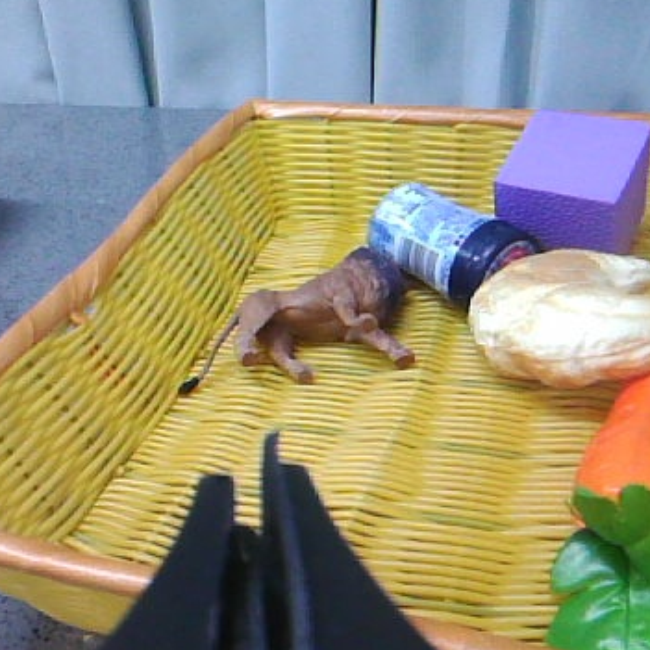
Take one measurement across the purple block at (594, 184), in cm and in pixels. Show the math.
Real span ≈ 7.7 cm
Endpoints: (498, 174), (647, 190)
Span in pixels = √((647 − 498)² + (190 − 174)²) = 150 px
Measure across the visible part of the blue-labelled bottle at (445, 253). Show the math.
Real span ≈ 4.2 cm
Endpoints: (430, 284), (468, 208)
Span in pixels = √((468 − 430)² + (284 − 208)²) = 85 px
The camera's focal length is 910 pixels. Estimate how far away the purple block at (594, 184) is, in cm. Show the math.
Distance = focal length × real span / span in pixels = 910 × 7.7 / 150 = 46.7 cm
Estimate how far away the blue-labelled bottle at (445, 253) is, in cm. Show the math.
Distance = focal length × real span / span in pixels = 910 × 4.2 / 85 = 45.0 cm
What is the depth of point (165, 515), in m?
0.349
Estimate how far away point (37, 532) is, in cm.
32.8
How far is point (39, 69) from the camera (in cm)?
81.0
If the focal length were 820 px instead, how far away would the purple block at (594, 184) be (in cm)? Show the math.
Distance = focal length × real span / span in pixels = 820 × 7.7 / 150 = 42.1 cm
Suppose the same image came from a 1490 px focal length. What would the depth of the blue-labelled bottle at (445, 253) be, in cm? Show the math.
Distance = focal length × real span / span in pixels = 1490 × 4.2 / 85 = 73.6 cm
